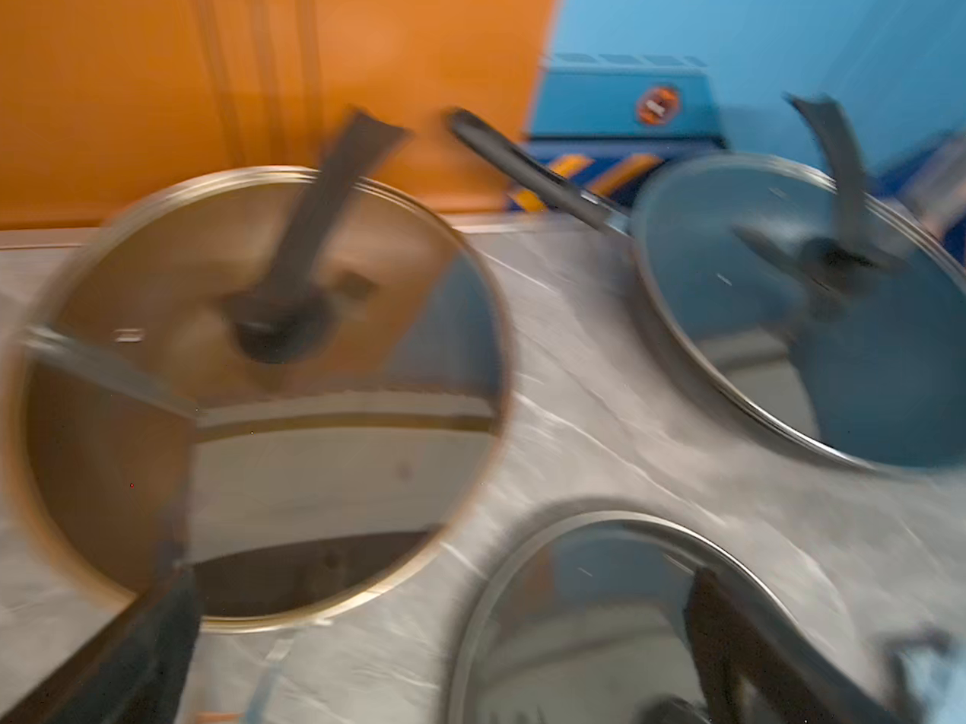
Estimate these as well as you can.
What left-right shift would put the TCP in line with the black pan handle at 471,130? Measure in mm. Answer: It's 21 mm to the right.
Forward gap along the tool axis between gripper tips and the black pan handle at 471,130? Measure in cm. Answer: Close to 39.3 cm.
